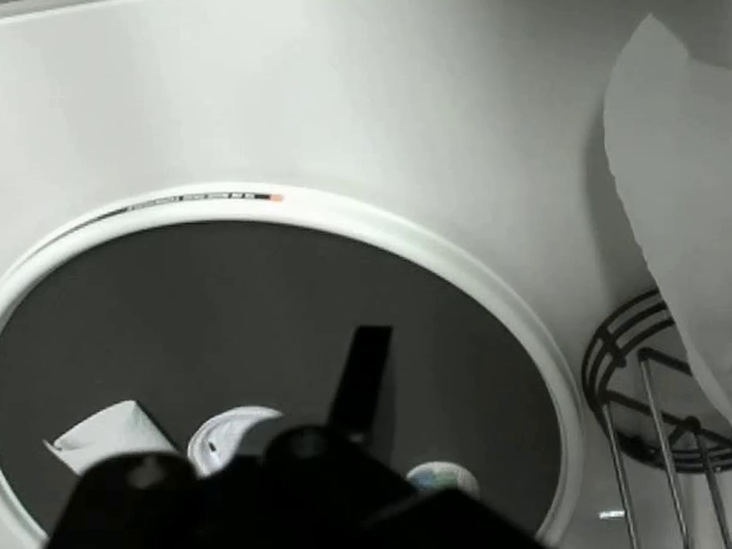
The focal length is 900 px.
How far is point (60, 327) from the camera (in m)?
0.60
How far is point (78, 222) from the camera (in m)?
0.56
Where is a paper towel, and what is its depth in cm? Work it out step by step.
Position in the image: (118, 431)
Edge pixels: (49, 448), (155, 425)
Span in pixels = sqrt((155 - 49)**2 + (448 - 425)**2) = 108 px
Real span ~ 8.2 cm
Depth = focal length * real span / span in pixels = 900 * 8.2 / 108 = 68.3 cm
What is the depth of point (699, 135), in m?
0.53
